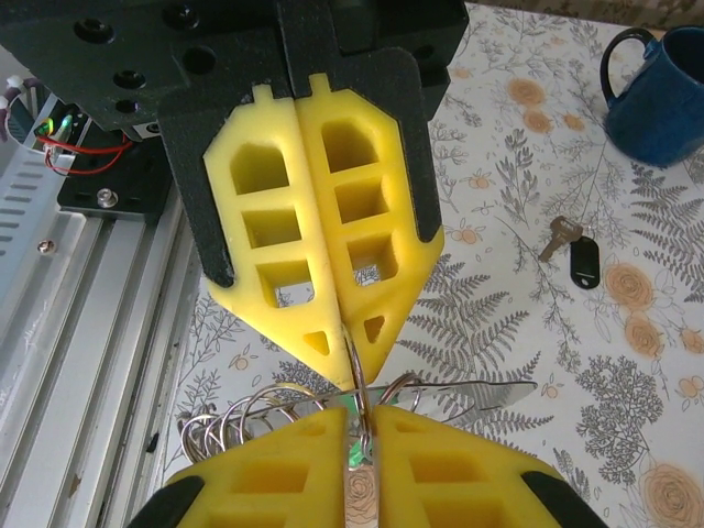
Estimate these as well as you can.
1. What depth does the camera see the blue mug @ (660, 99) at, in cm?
35.1
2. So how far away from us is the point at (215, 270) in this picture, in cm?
8.6
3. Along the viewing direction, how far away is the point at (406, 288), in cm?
9.3
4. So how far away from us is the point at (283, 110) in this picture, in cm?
8.3
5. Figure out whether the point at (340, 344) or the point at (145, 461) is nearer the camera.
point at (340, 344)
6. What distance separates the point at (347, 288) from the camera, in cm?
9.0
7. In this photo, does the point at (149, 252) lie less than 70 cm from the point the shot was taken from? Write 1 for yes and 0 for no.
1
